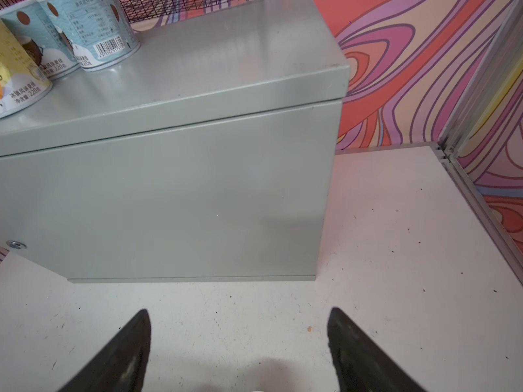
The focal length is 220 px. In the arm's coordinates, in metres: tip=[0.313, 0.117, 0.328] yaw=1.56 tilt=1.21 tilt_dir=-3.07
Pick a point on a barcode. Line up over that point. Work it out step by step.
Barcode: pixel (111, 45)
Where the gripper would land: (279, 379)
Offset right in the image: about -0.120 m
Offset up in the image: about 0.249 m
Image right, in the arm's axes = (cos(yaw), sin(yaw)) = (cos(1.56), sin(1.56)) = (0.011, 1.000)
Image up, in the arm's axes = (-sin(yaw), cos(yaw)) = (-1.000, 0.011)
Move = offset right * image right + offset up * image up = -0.120 * (0.011, 1.000) + 0.249 * (-1.000, 0.011) = (-0.250, -0.117) m
Target = tip + move = (0.313, 0.117) + (-0.250, -0.117) = (0.063, 0.000) m
Distance to move = sqrt((-0.250)^2 + (-0.117)^2) = 0.276 m
Already lined up (within 0.02 m)? 0.276 >= 0.02, so no
